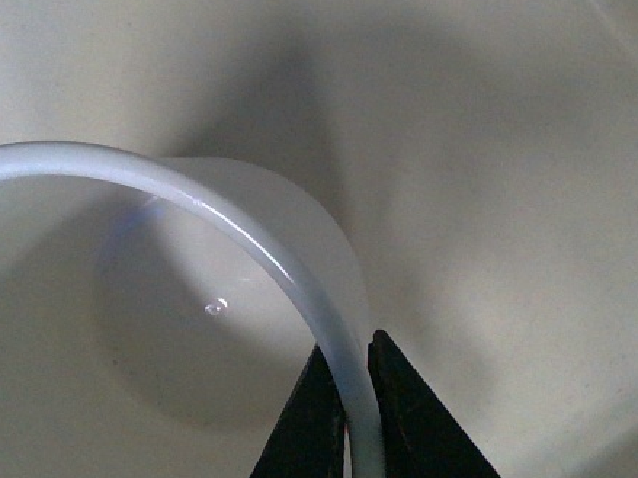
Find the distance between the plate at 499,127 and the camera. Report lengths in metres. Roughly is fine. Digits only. 0.17
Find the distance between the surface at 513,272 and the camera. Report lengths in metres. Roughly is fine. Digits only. 0.17
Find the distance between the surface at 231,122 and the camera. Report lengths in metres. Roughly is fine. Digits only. 0.16
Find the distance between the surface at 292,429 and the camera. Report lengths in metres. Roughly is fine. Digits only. 0.07
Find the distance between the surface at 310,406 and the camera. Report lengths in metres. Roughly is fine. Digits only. 0.08
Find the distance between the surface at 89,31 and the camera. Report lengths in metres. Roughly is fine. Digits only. 0.16
